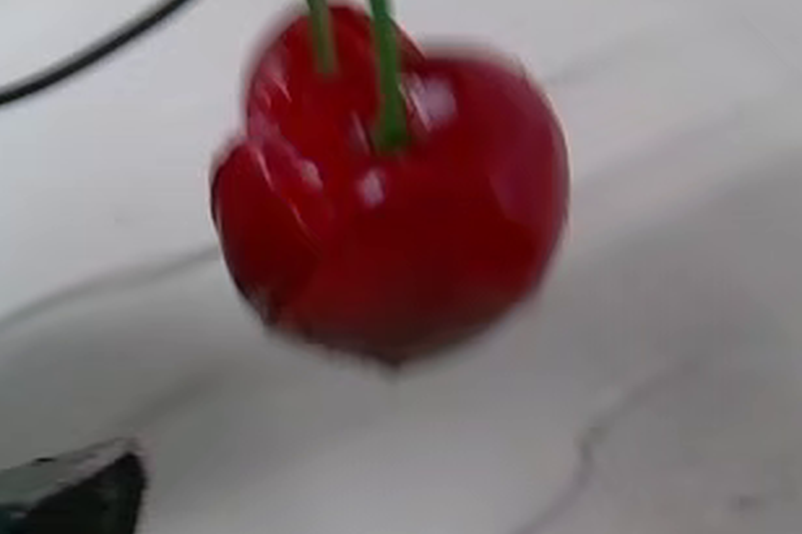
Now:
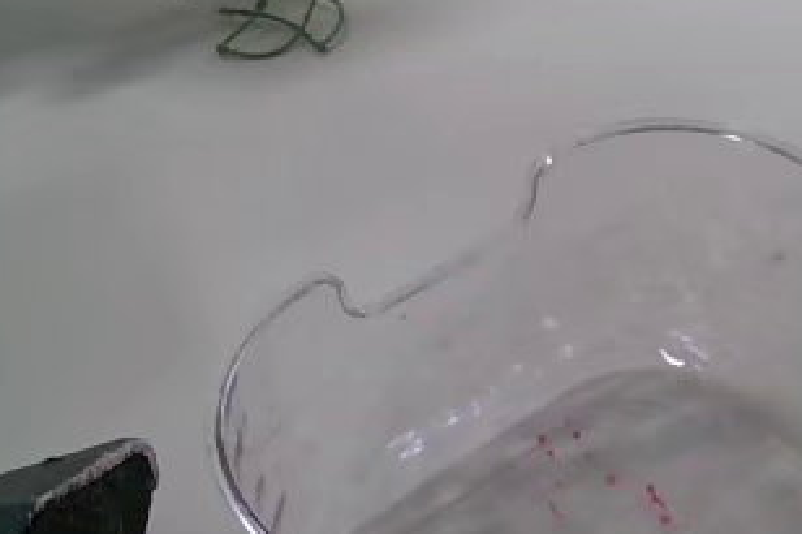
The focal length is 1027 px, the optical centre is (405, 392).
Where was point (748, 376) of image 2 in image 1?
out of view
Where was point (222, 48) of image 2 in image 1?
hidden
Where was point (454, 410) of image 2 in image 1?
out of view
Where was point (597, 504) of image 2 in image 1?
out of view
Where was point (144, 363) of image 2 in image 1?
out of view
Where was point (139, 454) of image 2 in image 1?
on the gripper
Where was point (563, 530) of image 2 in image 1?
out of view
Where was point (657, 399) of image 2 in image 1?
out of view
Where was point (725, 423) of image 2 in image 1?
out of view
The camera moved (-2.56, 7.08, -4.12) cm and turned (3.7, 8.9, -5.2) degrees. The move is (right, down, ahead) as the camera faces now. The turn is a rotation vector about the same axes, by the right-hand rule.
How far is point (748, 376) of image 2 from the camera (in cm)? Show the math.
Match in image 1: out of view, so can't triangulate
Depth ~ 27.6 cm
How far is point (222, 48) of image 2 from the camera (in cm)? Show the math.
Match in image 1: hidden, so can't triangulate
Depth ~ 38.7 cm
